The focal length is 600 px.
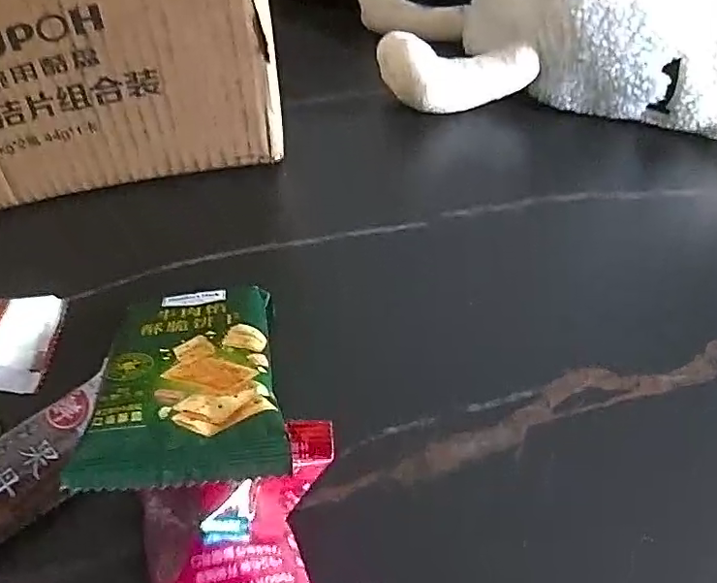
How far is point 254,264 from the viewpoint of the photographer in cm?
22.5

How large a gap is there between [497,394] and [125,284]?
5.55 inches

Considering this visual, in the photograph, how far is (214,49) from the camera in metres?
0.23

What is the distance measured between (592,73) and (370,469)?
26.5 centimetres

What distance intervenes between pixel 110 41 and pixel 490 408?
19.8 cm

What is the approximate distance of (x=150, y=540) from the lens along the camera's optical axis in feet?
0.41

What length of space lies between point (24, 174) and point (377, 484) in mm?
212

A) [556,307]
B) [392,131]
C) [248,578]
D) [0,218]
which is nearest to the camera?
[248,578]

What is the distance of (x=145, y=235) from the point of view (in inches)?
9.40

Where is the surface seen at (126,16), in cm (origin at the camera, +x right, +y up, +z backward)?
(-8.3, 11.5, -21.0)

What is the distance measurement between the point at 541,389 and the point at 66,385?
0.16 meters

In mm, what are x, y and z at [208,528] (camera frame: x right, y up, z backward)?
(-32, -52, -120)

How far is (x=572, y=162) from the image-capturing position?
0.29 meters

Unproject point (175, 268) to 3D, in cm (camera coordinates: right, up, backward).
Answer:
(-6.9, 1.0, -22.3)

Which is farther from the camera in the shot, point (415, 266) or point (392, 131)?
point (392, 131)

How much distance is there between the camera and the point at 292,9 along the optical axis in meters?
0.45

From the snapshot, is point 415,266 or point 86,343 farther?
point 415,266

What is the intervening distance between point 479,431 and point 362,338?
0.05 metres

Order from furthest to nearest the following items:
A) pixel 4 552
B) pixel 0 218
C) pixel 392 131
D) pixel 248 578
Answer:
pixel 392 131 → pixel 0 218 → pixel 4 552 → pixel 248 578

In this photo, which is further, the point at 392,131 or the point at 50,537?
the point at 392,131

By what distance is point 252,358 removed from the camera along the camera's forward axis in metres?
0.15

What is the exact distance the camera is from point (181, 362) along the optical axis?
153mm

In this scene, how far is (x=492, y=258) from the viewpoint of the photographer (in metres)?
0.23
